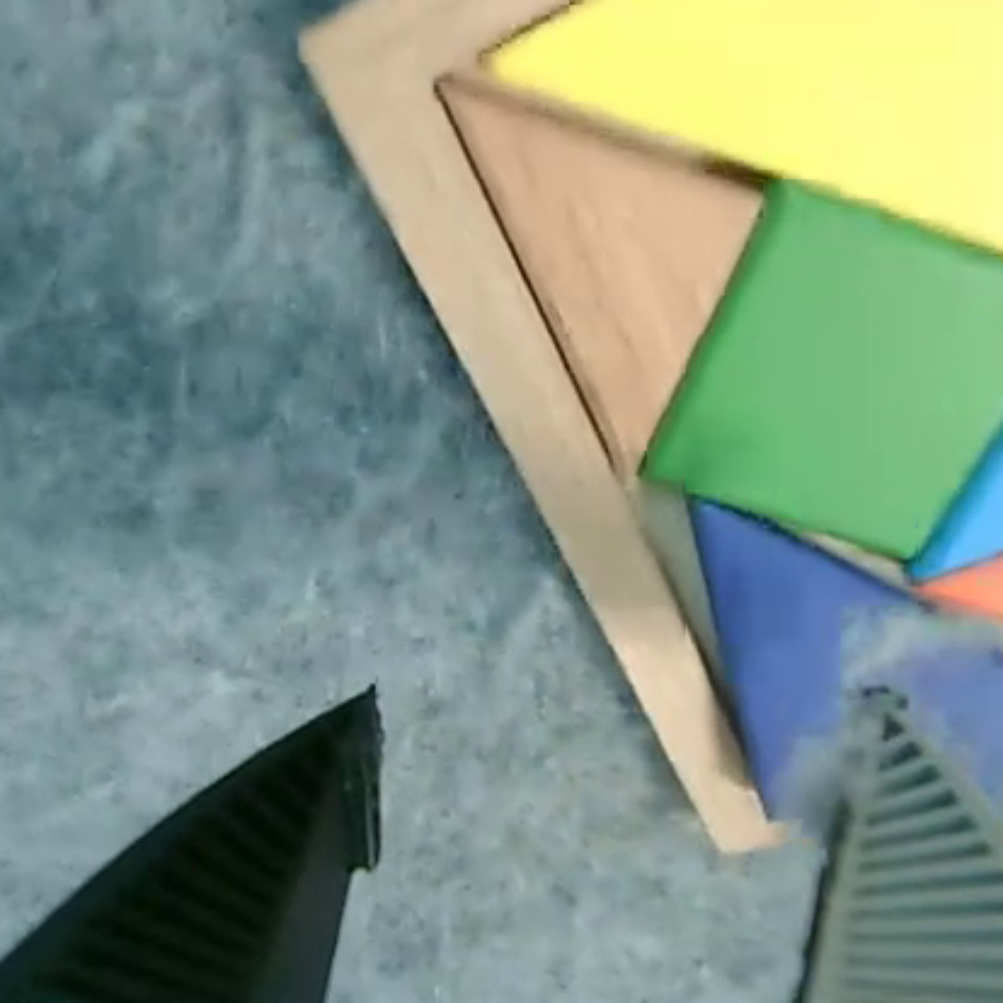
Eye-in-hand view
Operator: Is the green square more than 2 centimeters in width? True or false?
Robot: True
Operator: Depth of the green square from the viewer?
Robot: 11.8 centimeters
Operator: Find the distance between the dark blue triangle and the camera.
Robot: 13.1 centimeters
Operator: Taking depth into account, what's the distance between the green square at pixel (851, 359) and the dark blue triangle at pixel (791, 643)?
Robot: 3.4 centimeters
